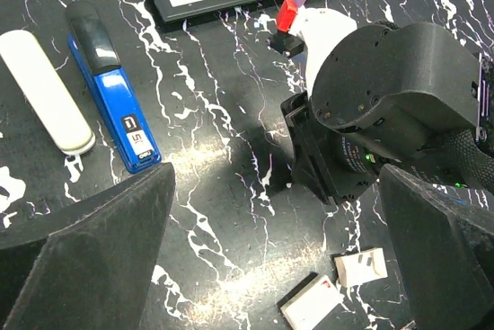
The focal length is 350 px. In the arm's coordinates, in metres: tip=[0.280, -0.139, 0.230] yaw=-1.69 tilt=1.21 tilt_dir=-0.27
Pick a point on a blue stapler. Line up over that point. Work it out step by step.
Blue stapler: pixel (112, 91)
Where the gripper would land: (196, 209)
Error right in the image ≈ -0.084 m
Error up in the image ≈ 0.092 m
Image right, in the arm's axes = (cos(yaw), sin(yaw)) = (cos(-1.69), sin(-1.69)) = (-0.119, -0.993)
Image up, in the arm's axes = (-sin(yaw), cos(yaw)) = (0.993, -0.119)
Move = error right × image right + error up × image up = -0.084 × (-0.119, -0.993) + 0.092 × (0.993, -0.119) = (0.101, 0.072) m
Target = tip + move = (0.280, -0.139) + (0.101, 0.072) = (0.381, -0.067) m
Length of the move = √(0.101² + 0.072²) = 0.124 m
Lined up already (within 0.02 m)? 0.124 ≥ 0.02, so no
